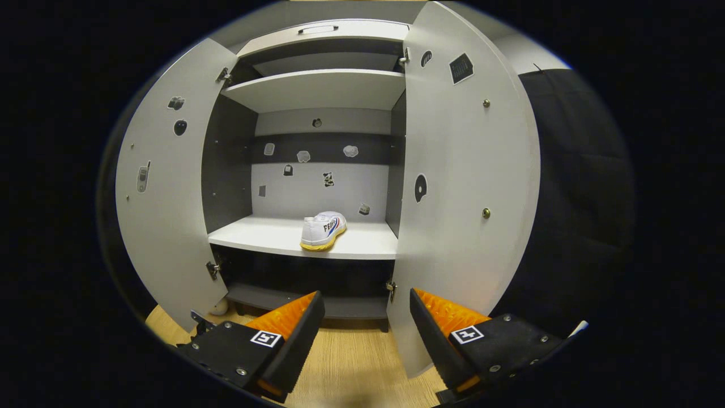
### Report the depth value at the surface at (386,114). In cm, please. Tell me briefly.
In camera coordinates, the surface at (386,114) has a depth of 58 cm.

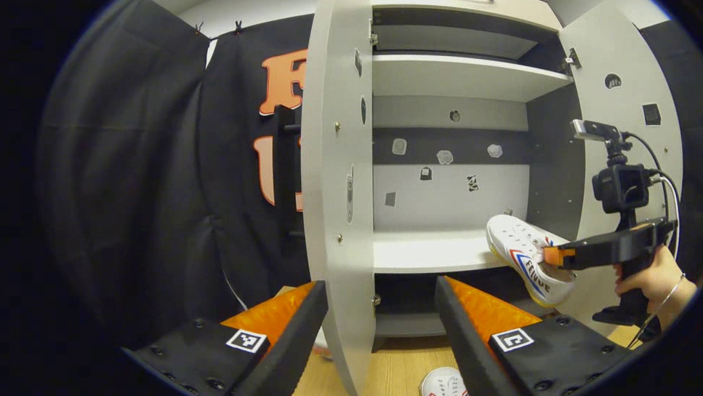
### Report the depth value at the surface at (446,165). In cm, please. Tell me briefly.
In camera coordinates, the surface at (446,165) has a depth of 60 cm.

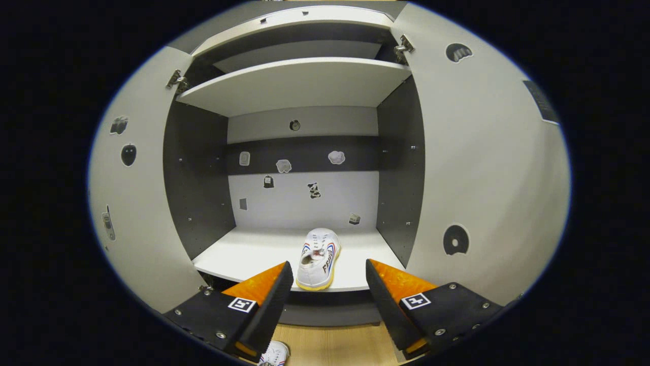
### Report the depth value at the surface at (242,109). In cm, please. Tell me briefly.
In camera coordinates, the surface at (242,109) has a depth of 41 cm.

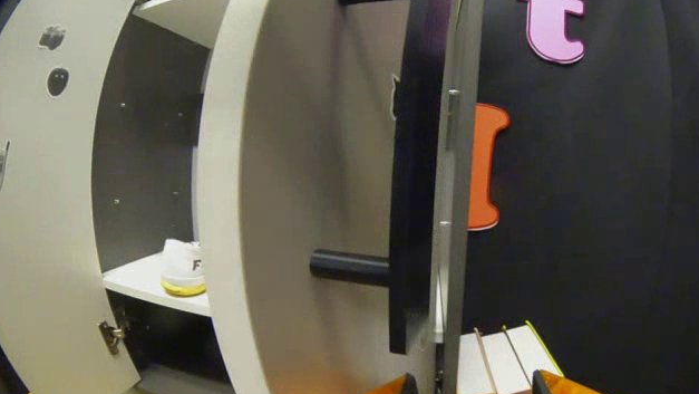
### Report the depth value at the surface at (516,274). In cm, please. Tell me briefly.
In camera coordinates, the surface at (516,274) has a depth of 69 cm.

